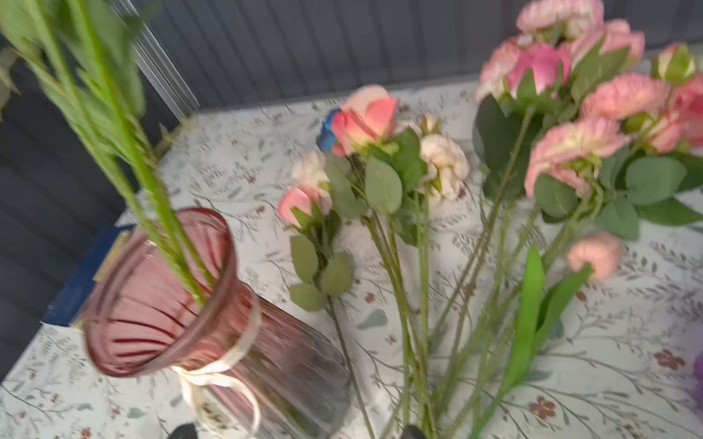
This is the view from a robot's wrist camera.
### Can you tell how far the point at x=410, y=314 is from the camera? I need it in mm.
360 mm

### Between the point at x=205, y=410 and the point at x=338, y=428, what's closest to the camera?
The point at x=205, y=410

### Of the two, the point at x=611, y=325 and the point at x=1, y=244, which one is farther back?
The point at x=1, y=244

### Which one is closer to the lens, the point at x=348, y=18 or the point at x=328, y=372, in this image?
The point at x=328, y=372

